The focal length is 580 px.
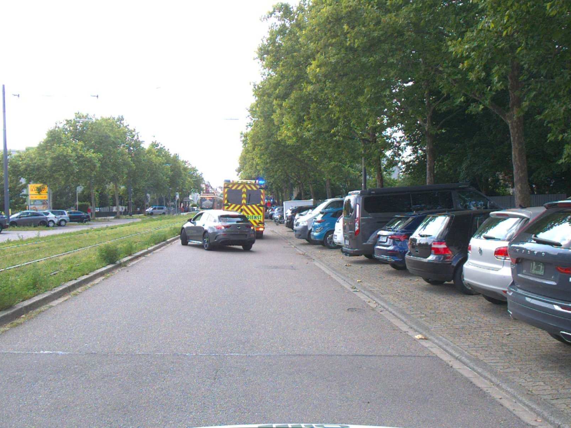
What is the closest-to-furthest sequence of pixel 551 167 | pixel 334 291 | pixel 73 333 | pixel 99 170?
pixel 73 333 → pixel 334 291 → pixel 551 167 → pixel 99 170

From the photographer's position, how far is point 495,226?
29.0ft

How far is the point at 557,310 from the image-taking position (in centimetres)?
539

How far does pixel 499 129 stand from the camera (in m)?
26.5

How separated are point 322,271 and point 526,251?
30.1ft

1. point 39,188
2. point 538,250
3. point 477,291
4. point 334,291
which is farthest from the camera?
point 39,188

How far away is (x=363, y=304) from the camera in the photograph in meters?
9.70

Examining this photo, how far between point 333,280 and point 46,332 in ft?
23.6

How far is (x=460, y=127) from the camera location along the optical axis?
121ft

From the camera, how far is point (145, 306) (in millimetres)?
9030

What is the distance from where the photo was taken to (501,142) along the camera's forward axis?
30.2 metres

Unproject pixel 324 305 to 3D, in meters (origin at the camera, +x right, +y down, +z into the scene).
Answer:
(0.64, 1.45, 9.58)

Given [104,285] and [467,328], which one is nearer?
[467,328]

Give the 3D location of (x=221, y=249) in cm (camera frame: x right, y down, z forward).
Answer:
(-242, 129, 2166)

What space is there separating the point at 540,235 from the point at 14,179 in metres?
56.8

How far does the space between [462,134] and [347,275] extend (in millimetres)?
22205

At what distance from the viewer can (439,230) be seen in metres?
11.7

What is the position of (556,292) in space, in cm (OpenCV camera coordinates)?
(253, 70, 544)

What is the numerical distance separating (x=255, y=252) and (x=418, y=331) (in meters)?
13.7

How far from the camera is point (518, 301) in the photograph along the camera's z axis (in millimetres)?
6118

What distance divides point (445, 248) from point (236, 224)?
11.6 metres

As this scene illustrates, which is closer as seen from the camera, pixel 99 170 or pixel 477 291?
pixel 477 291

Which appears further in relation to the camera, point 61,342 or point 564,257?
point 61,342
